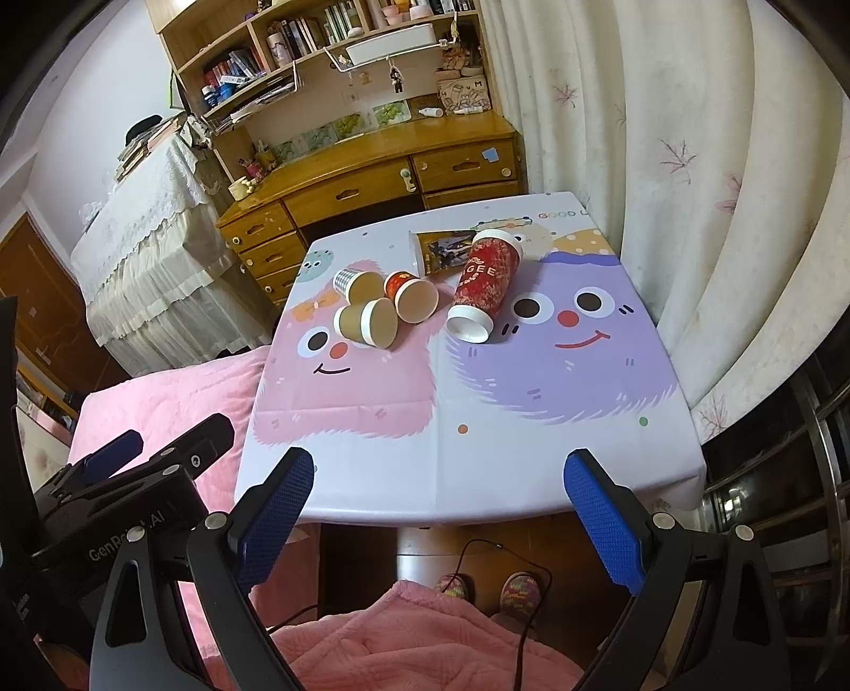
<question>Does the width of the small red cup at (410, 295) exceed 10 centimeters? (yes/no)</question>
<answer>No.</answer>
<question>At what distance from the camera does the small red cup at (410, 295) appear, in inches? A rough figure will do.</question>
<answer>The small red cup at (410, 295) has a depth from the camera of 21 inches.</answer>
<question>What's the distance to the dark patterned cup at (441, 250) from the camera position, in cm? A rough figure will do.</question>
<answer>The camera is separated from the dark patterned cup at (441, 250) by 56 centimeters.</answer>
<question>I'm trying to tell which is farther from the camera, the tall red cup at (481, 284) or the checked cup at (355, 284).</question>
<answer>Depth comparison of the tall red cup at (481, 284) and the checked cup at (355, 284): the farther is the checked cup.</answer>
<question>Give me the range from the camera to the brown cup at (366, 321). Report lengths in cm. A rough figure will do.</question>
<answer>The estimated depth of the brown cup at (366, 321) from the camera is 50 centimeters.</answer>
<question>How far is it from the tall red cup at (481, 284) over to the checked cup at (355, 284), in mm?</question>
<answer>As the crow flies, the tall red cup at (481, 284) to the checked cup at (355, 284) is 230 millimeters.</answer>
